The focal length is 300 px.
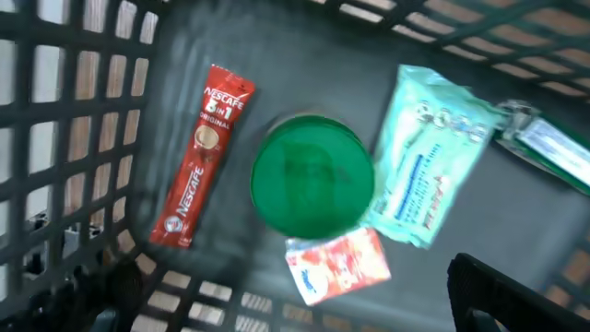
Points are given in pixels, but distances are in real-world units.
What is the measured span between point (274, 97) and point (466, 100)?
14.4 centimetres

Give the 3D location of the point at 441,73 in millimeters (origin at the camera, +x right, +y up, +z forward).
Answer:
(111, 71, 226)

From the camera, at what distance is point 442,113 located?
217 mm

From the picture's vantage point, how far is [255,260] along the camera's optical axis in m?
0.28

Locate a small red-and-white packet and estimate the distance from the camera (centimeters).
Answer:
(336, 266), 25.2 centimeters

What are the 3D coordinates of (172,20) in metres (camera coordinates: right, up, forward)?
(-0.093, 0.110, 0.224)

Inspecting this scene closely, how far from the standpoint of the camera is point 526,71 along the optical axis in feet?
0.65

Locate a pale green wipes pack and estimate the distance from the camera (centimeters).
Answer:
[427,165], 22.8 centimeters

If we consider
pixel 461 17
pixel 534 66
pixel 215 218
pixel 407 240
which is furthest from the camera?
pixel 215 218

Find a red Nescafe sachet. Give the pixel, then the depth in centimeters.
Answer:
(201, 151), 23.9 centimeters

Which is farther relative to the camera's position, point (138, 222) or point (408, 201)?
point (138, 222)

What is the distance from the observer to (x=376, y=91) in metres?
0.24

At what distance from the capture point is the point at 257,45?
0.23 meters

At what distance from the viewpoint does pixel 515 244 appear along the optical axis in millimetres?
264

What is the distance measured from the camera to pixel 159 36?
8.84 inches

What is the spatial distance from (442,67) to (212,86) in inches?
6.92

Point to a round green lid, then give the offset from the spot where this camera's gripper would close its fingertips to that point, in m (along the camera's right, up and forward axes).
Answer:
(312,175), offset (0.010, 0.029, 0.071)

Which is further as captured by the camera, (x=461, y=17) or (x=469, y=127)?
(x=469, y=127)

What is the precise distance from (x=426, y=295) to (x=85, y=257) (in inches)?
11.25

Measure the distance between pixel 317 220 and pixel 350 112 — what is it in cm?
10.9

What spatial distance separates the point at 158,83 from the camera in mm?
234
